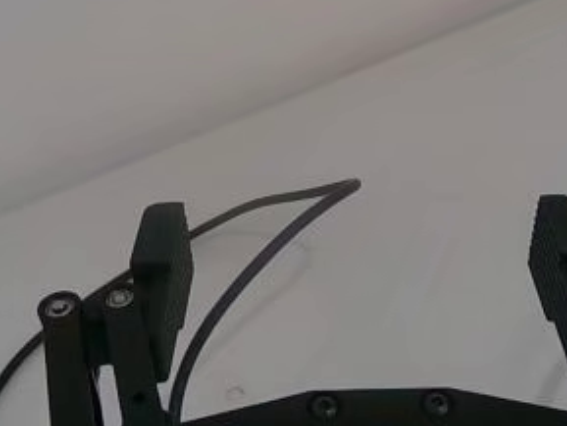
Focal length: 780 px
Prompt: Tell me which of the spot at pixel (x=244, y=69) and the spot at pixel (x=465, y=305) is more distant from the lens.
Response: the spot at pixel (x=244, y=69)

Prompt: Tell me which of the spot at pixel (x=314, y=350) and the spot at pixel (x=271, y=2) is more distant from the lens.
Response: the spot at pixel (x=271, y=2)

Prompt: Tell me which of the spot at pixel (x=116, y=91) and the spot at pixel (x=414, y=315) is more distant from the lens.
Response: the spot at pixel (x=116, y=91)

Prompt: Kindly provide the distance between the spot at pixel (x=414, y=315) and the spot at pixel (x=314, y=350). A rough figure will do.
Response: 0.04 metres

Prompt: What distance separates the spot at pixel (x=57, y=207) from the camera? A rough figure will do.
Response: 0.44 metres

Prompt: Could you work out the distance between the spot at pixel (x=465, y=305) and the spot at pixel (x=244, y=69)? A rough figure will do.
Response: 0.24 metres

